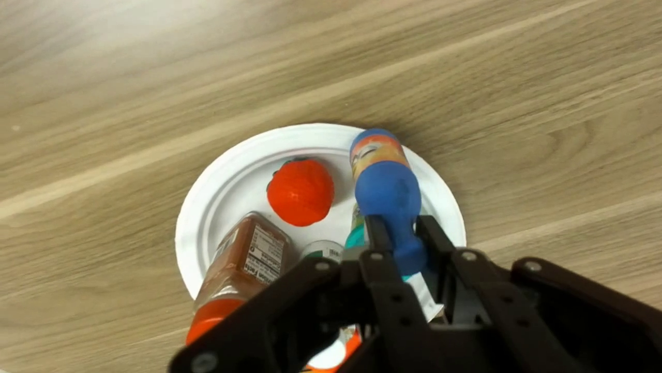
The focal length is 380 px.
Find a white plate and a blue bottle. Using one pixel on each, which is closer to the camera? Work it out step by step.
White plate: at (226, 195), depth ≈ 27.8 cm
Blue bottle: at (387, 190), depth ≈ 17.9 cm
Comparison: 17.9 < 27.8
Closer to the camera: blue bottle
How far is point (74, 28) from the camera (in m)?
0.24
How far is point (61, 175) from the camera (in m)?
0.28
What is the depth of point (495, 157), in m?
0.28
